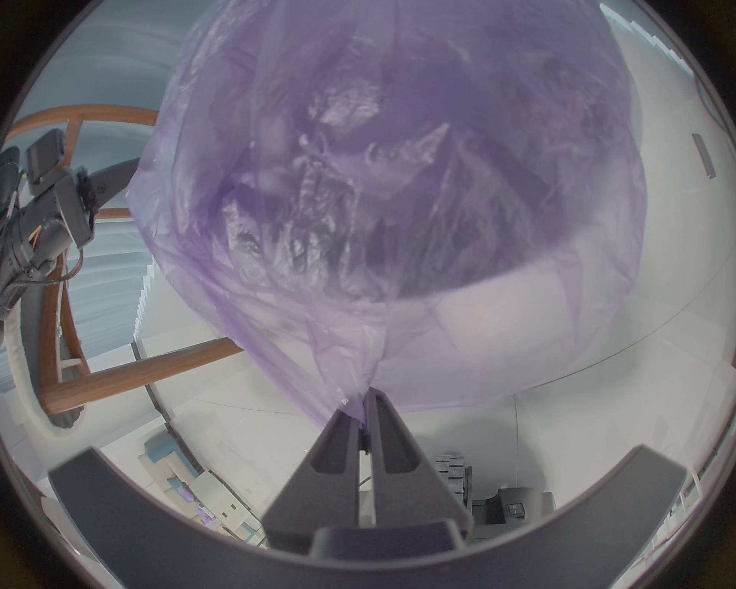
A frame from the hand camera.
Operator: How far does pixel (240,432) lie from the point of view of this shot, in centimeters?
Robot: 63.7
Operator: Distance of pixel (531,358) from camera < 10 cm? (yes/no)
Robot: No
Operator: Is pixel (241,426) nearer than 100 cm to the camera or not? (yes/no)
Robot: Yes
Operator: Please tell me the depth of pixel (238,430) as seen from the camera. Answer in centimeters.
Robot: 64.7
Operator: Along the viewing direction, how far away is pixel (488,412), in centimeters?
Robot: 29.1
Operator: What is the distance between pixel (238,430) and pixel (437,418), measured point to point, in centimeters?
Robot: 82.6
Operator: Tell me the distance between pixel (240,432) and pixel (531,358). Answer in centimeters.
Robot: 99.7
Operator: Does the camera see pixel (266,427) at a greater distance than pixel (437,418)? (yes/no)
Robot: Yes
